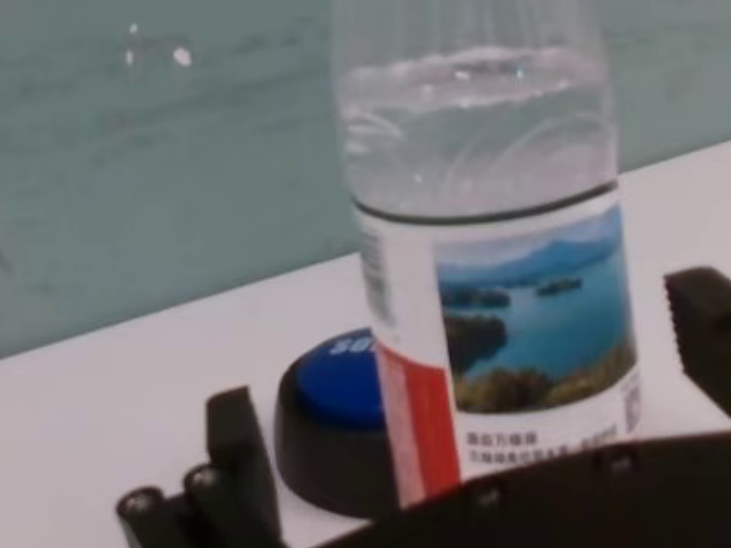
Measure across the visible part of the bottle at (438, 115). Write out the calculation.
Physical size ≈ 6.0 cm
Edges: (340, 132), (608, 87)
Apparent size = sqrt((608 - 340)^2 + (132 - 87)^2) = 272 px
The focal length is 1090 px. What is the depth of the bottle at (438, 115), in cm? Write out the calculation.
Distance = focal length * physical size / apparent size = 1090 * 6.0 / 272 = 24.0 cm
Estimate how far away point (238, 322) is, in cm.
52.4
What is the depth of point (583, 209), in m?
0.238
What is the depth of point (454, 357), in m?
0.247
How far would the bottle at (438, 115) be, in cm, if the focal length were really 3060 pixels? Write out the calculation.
Distance = focal length * physical size / apparent size = 3060 * 6.0 / 272 = 67.5 cm
